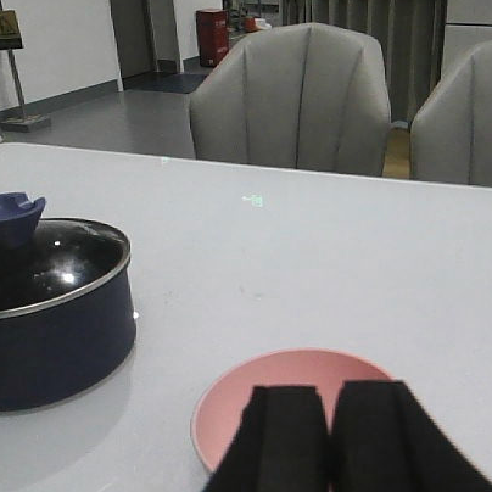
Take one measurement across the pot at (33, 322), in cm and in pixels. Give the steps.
Physical size ≈ 15.7 cm
Edges: (32, 201), (32, 407)
Size in pixels = 407 − 201 = 206 px
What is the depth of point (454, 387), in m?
0.478
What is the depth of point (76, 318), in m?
0.431
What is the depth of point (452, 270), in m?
0.655
